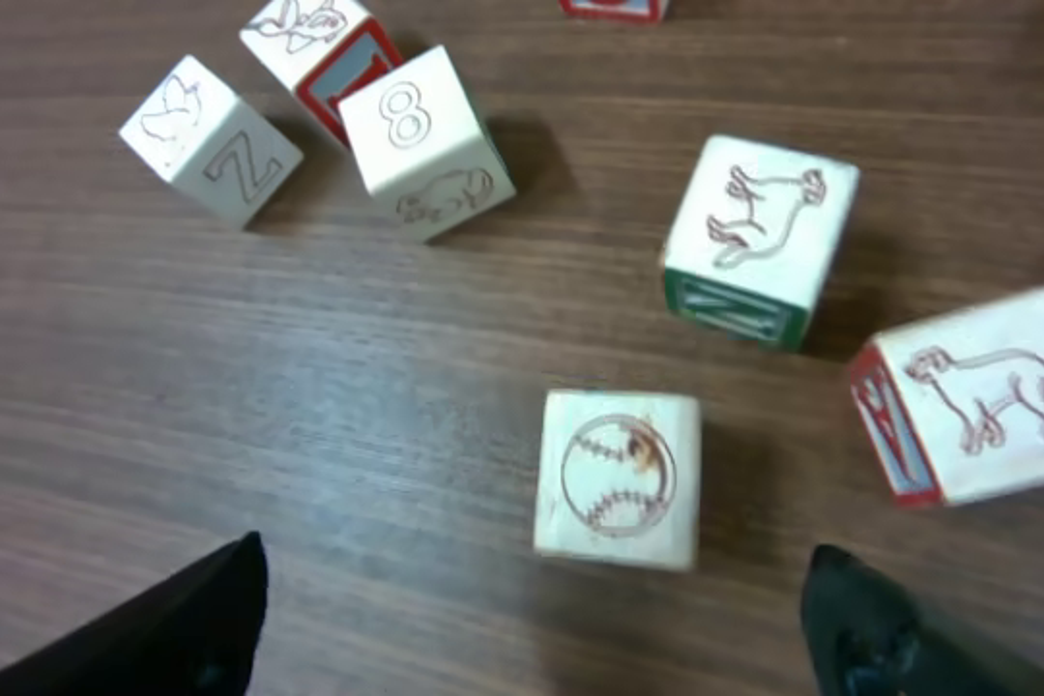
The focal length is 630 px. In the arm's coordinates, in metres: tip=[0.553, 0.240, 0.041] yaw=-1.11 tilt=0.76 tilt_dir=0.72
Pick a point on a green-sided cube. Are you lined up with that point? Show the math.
Green-sided cube: at (756, 231)
Going straight down, the gripper lands at: (557, 572)
Offset right in the image ≈ 0.040 m
Offset up in the image ≈ 0.062 m
Image right, in the arm's axes = (cos(yaw), sin(yaw)) = (cos(-1.11), sin(-1.11)) = (0.445, -0.896)
Image up, in the arm's axes = (-sin(yaw), cos(yaw)) = (0.896, 0.445)
Move = offset right * image right + offset up * image up = 0.040 * (0.445, -0.896) + 0.062 * (0.896, 0.445) = (0.073, -0.008) m
New position = tip + move = (0.553, 0.240) + (0.073, -0.008) = (0.626, 0.232) m
Length of the move = sqrt(0.073^2 + (-0.008)^2) = 0.073 m
Lined up (within 0.02 m)? 0.073 >= 0.02, so no
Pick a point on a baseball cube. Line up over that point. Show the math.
Baseball cube: at (621, 480)
Going straight down, the gripper lands at: (557, 572)
Offset right in the image ≈ 0.012 m
Offset up in the image ≈ 0.015 m
Image right, in the arm's axes = (cos(yaw), sin(yaw)) = (cos(-1.11), sin(-1.11)) = (0.445, -0.896)
Image up, in the arm's axes = (-sin(yaw), cos(yaw)) = (0.896, 0.445)
Move = offset right * image right + offset up * image up = 0.012 * (0.445, -0.896) + 0.015 * (0.896, 0.445) = (0.019, -0.004) m
New position = tip + move = (0.553, 0.240) + (0.019, -0.004) = (0.572, 0.236) m
Length of the move = sqrt(0.019^2 + (-0.004)^2) = 0.019 m
Lined up already (within 0.02 m)? 0.019 < 0.02, so yes
